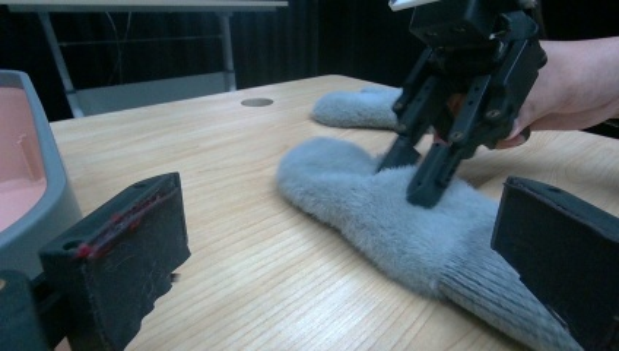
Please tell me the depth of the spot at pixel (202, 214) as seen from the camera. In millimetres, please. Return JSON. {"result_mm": 232}
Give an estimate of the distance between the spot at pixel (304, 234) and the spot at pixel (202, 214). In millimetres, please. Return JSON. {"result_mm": 78}
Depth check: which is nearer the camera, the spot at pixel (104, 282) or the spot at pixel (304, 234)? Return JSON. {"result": "spot at pixel (104, 282)"}
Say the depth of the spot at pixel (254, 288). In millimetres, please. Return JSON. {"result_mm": 172}
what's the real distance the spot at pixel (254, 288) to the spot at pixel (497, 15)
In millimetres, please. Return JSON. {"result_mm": 216}
